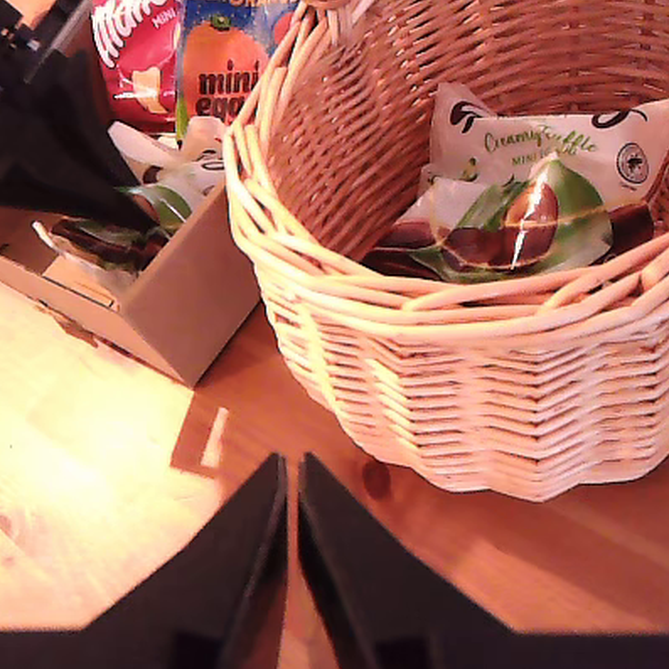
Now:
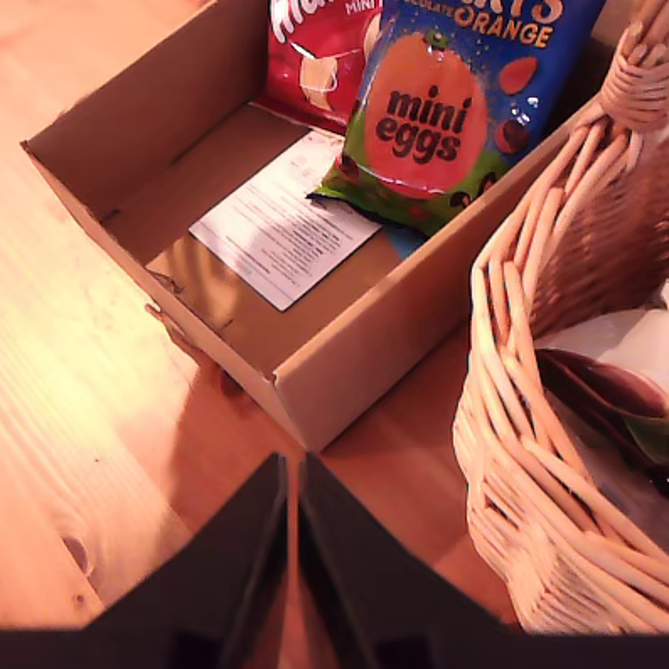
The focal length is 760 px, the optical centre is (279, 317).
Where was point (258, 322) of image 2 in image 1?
hidden
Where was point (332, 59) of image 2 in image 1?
[155, 68]
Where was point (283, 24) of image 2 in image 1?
[109, 51]
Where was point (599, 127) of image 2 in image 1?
[308, 18]
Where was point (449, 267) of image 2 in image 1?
hidden
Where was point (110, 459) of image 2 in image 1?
[23, 442]
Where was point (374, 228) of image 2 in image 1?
hidden
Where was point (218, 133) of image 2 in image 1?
hidden
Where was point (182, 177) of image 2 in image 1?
hidden
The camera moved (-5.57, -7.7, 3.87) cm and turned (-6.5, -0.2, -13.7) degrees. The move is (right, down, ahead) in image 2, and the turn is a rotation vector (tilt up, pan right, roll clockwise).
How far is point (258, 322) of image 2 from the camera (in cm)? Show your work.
Same point in image 1: hidden, so can't triangulate
Depth by eye ≈ 36.3 cm
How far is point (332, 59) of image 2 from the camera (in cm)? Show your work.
Same point in image 1: (155, 68)
Lens distortion: small
Without the rotation = (155, 68) rotated by (6.5, 0.2, 13.7) degrees = (228, -54)
Parallax in y = -54 − 59 = -113 px
Pixels from centre = -54 − 317 = -371 px
Depth = (focal length × move down − pixels from centre × move ahead) ÷ parallax = (760 × (-7.7) − (-371) × 3.87) ÷ (-113) = (-5852 − (-1435.77)) ÷ (-113) = -4416.23 ÷ (-113) = 39.1 cm
